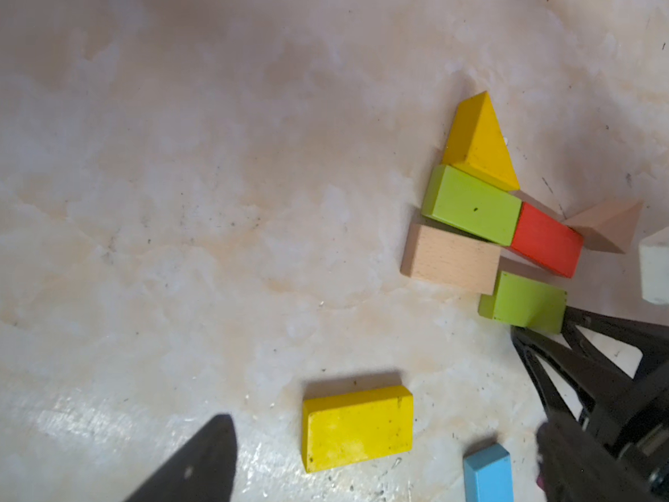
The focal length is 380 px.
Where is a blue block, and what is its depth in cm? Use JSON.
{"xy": [488, 500], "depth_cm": 24.1}
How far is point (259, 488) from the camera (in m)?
0.20
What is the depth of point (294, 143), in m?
0.20
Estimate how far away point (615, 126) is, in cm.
29.8
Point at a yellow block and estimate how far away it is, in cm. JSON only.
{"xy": [360, 426], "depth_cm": 20.5}
